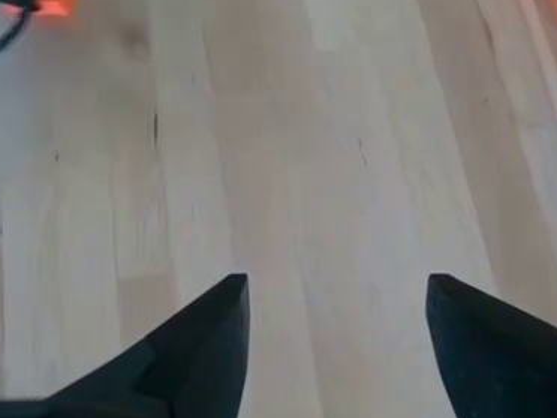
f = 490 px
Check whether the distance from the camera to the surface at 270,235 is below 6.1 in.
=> No.
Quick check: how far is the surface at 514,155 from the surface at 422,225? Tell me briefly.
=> About 3.6 in apart.
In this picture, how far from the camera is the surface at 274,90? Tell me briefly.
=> Looks like 16.2 in.
